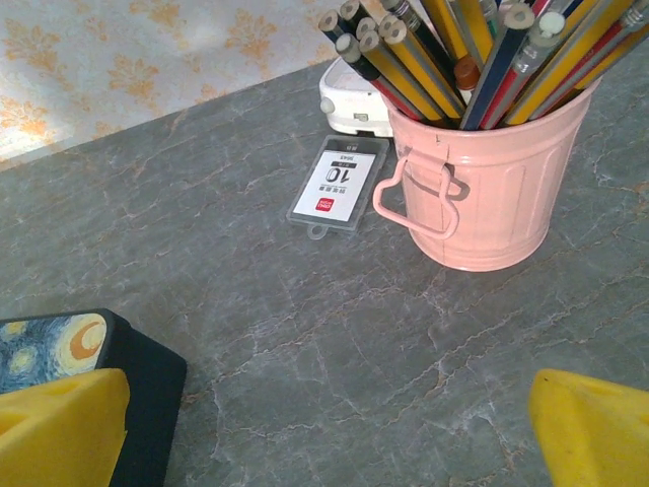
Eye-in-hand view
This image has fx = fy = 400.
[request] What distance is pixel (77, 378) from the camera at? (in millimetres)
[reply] 85 mm
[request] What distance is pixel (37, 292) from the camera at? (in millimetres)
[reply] 341 mm
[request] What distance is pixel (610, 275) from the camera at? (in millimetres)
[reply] 225 mm
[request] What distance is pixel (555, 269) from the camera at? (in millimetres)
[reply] 236 mm
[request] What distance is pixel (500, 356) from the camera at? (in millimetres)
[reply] 217 mm
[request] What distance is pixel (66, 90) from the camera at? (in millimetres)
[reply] 444 mm
